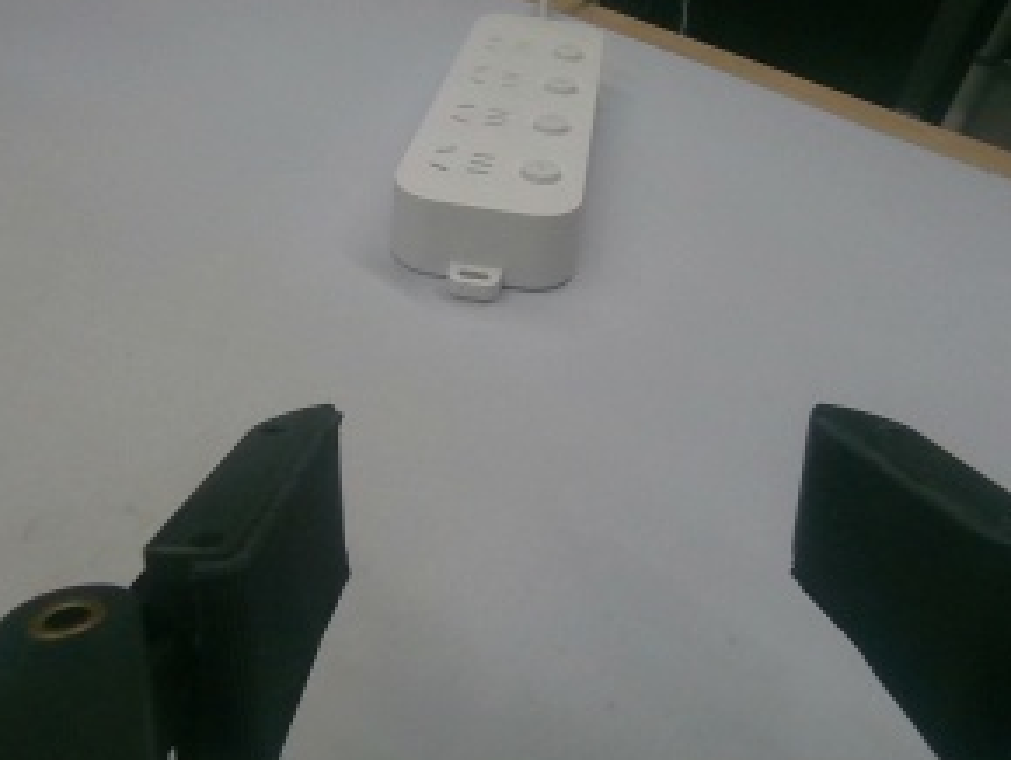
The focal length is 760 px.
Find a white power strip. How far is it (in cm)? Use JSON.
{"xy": [489, 172], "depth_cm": 27.2}
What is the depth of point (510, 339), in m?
0.256
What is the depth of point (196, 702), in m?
0.070
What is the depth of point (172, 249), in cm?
27.5
